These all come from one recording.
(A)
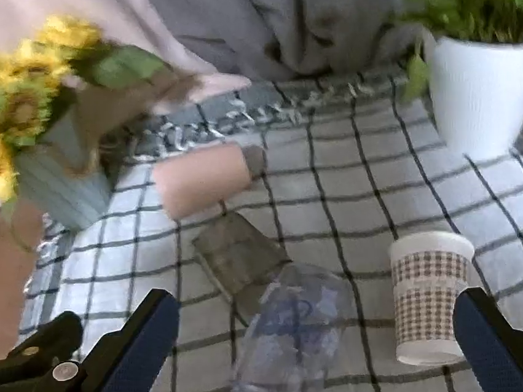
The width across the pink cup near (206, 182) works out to 2.9 in.
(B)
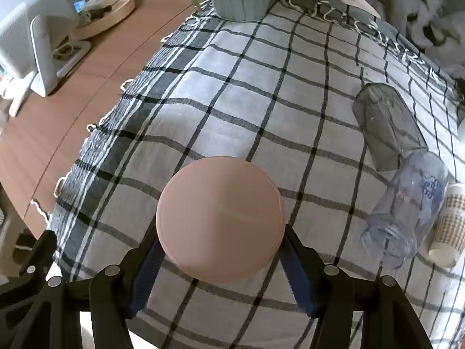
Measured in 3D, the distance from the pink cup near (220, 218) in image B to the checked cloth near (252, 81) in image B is 8.1 in.
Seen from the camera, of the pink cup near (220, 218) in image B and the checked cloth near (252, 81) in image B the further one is the checked cloth.
